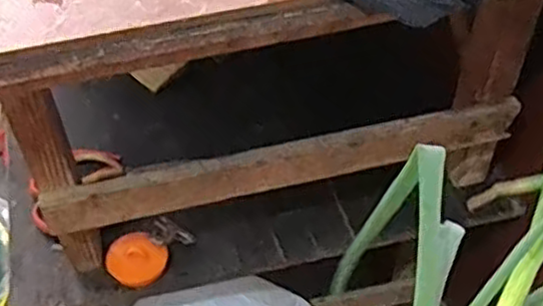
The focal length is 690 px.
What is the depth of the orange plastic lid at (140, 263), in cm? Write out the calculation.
Opposite edges: (104, 260), (168, 260)
True size ≈ 6.0 cm
Apparent size = 168 − 104 = 64 px
Distance from the camera = focal length × true size ÷ apparent size = 690 × 6.0 ÷ 64 = 64.7 cm
